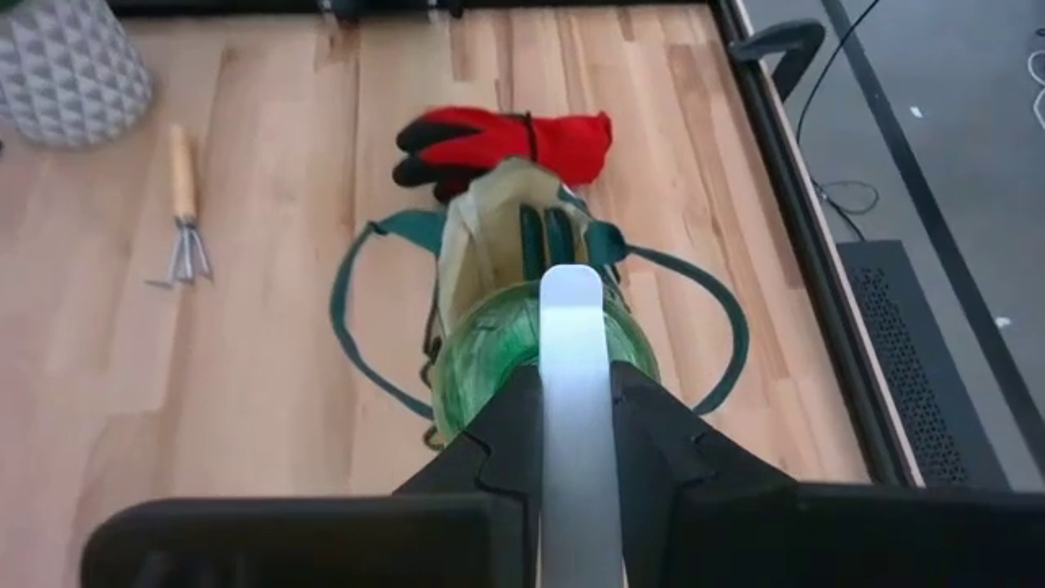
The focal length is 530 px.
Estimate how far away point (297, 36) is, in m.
0.549
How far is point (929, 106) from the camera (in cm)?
172.4
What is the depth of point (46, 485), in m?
0.368
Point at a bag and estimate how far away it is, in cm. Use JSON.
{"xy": [516, 227], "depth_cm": 32.2}
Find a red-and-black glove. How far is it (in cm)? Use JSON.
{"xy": [459, 139], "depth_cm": 41.7}
